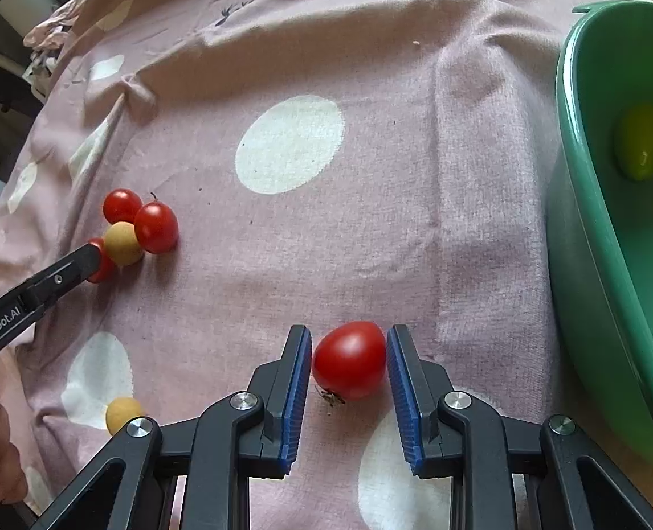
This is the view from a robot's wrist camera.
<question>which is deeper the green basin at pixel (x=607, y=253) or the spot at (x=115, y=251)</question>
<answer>Comparing the spot at (x=115, y=251) and the green basin at pixel (x=607, y=253), the more distant object is the spot at (x=115, y=251).</answer>
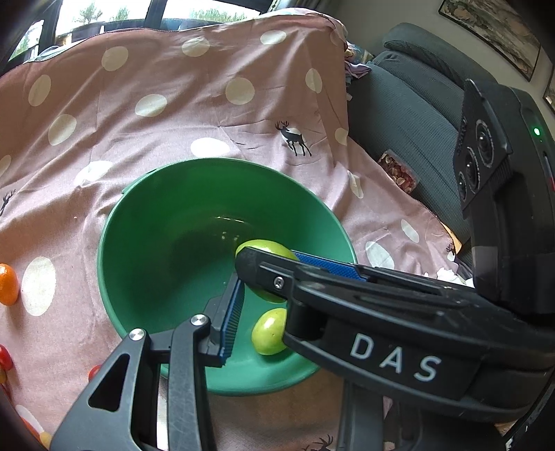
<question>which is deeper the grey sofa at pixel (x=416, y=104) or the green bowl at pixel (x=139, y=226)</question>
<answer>Comparing the green bowl at pixel (x=139, y=226) and the grey sofa at pixel (x=416, y=104), the more distant object is the grey sofa.</answer>
